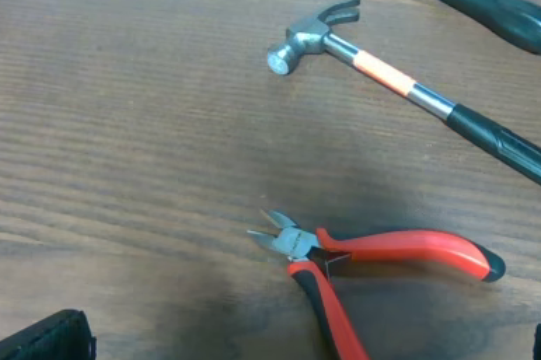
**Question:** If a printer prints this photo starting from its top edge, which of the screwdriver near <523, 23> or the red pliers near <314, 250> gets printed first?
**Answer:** the screwdriver

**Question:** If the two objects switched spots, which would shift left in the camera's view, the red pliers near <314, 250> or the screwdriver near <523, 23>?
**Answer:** the screwdriver

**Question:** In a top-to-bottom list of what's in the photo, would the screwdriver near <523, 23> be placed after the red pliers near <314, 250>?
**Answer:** no

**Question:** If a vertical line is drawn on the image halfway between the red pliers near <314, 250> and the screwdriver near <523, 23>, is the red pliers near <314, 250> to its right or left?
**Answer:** left

